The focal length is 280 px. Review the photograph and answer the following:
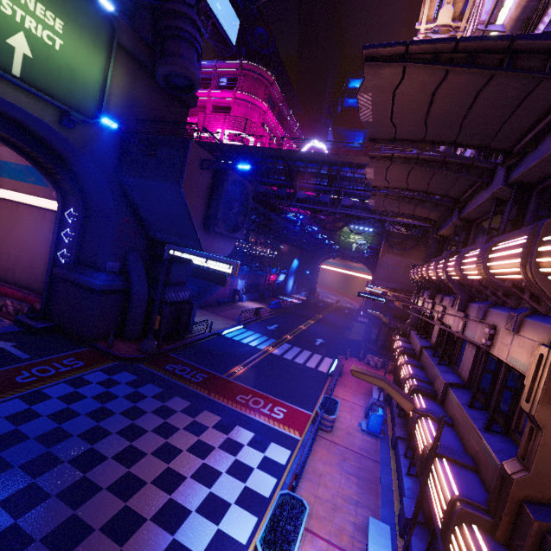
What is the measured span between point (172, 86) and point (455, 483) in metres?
22.7

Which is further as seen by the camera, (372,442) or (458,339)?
(372,442)

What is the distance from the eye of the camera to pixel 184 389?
15.2 m

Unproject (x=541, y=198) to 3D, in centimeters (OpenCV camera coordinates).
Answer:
(719, -208, 749)

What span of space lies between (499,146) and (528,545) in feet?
29.1

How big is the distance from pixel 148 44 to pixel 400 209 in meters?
18.4

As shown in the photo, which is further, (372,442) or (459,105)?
(372,442)

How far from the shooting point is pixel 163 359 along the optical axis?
18.2 m

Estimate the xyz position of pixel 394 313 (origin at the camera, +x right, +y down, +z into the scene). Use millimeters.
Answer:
(14507, 4643, 33627)

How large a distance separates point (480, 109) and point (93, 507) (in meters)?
14.9

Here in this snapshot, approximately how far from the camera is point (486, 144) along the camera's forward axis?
7.95 m

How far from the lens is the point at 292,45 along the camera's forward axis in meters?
79.8

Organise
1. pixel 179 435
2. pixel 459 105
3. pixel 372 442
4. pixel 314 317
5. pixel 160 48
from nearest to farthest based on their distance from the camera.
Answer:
pixel 459 105, pixel 179 435, pixel 372 442, pixel 160 48, pixel 314 317

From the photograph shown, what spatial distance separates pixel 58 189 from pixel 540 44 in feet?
78.0

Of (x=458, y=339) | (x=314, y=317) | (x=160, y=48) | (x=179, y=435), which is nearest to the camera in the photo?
(x=458, y=339)

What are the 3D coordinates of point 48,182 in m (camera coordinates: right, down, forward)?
(-15.80, -6.50, 19.33)

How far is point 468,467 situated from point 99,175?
20.5 metres

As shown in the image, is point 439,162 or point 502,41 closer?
point 502,41

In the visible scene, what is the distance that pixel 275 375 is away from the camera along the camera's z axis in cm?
1961

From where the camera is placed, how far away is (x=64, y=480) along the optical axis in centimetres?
864

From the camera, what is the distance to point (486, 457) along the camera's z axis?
5.53 metres

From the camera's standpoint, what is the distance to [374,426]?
14.7 meters

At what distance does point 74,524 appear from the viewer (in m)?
7.50
